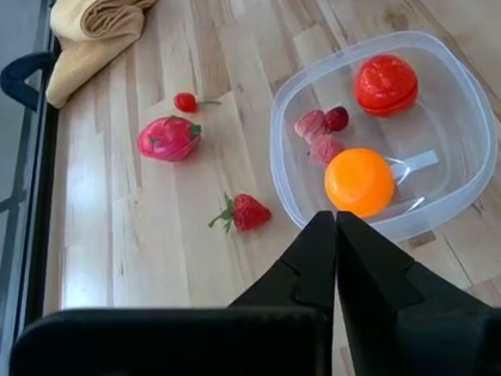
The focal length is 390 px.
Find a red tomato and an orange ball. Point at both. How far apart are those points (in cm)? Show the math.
Red tomato: pixel (385, 82), depth ≈ 30.8 cm
Orange ball: pixel (359, 180), depth ≈ 28.5 cm
Difference in the image plane ≈ 8.1 cm
Depth difference = 30.8 - 28.5 = 2.3 cm
Distance = √(difference in the image plane² + depth difference²) = √(8.1² + 2.3²) = 8.4 cm
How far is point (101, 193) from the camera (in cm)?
45.0
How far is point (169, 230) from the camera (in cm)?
38.7
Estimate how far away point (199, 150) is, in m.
0.420
